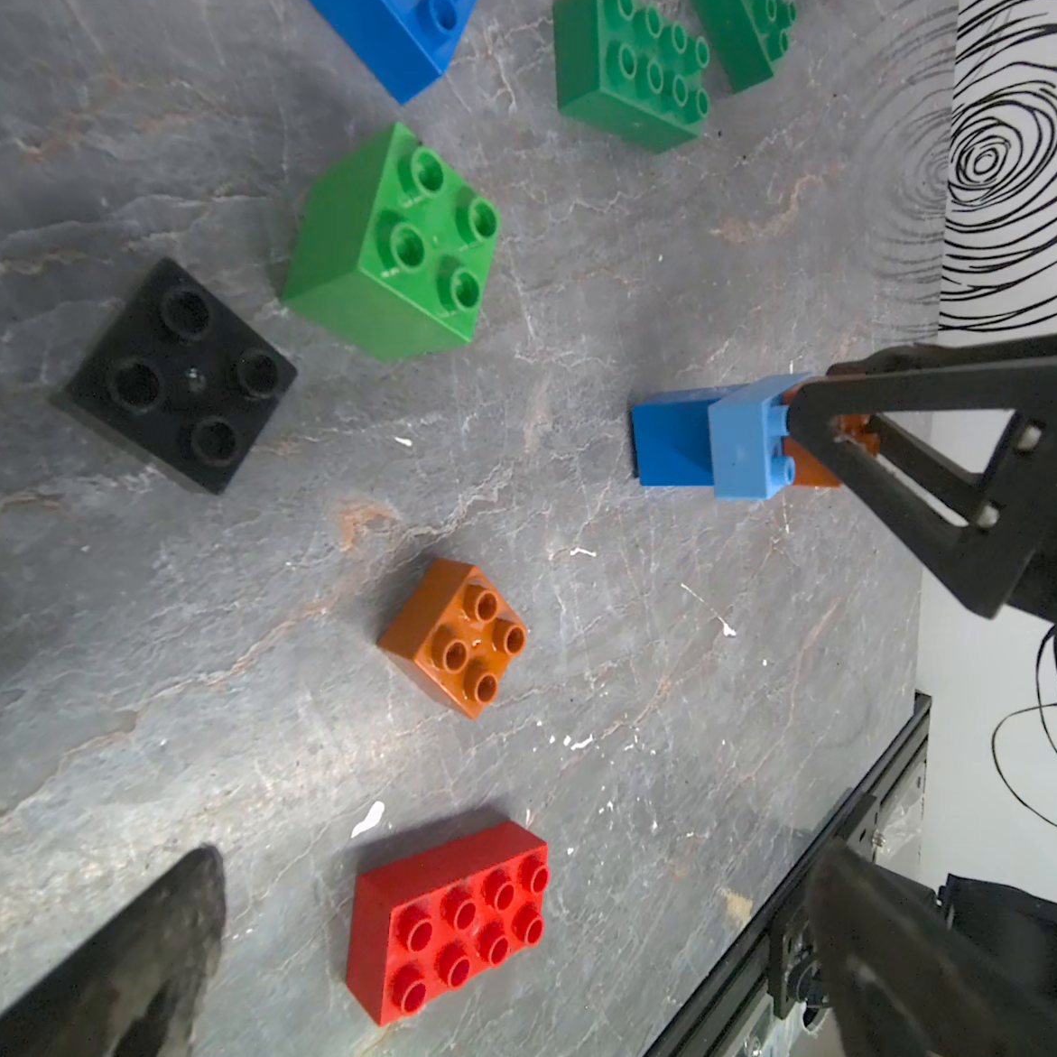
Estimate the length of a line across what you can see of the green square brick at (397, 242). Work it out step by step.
Real size ≈ 4.6 cm
Endpoints: (303, 220), (490, 265)
Size in the image = √((490 - 303)² + (265 - 220)²) = 192 px
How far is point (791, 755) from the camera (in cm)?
40.9
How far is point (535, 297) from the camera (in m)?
0.210
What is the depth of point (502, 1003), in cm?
22.7
